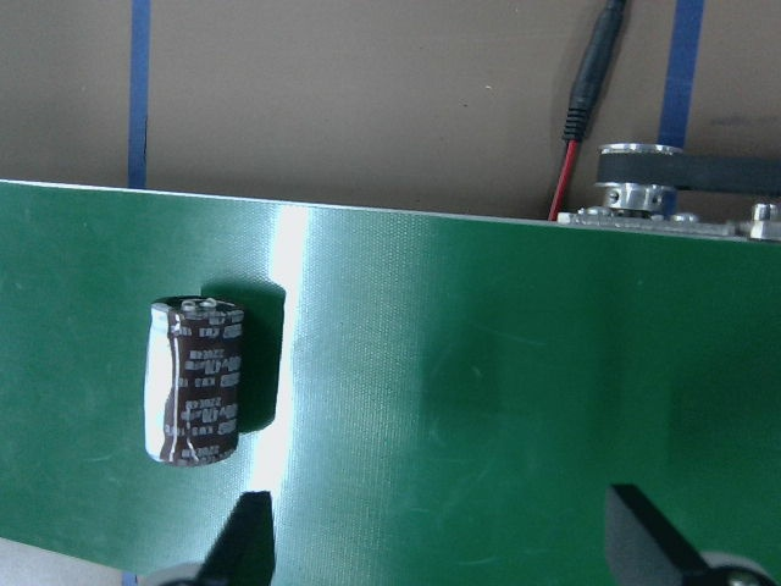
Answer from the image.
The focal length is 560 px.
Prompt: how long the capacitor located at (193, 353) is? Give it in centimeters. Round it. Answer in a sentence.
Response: Measured along its longest side, the capacitor located at (193, 353) is about 6 centimeters.

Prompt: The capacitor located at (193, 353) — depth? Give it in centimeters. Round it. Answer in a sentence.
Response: The camera is separated from the capacitor located at (193, 353) by 18 centimeters.

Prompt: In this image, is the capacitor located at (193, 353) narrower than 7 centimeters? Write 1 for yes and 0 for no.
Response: 1

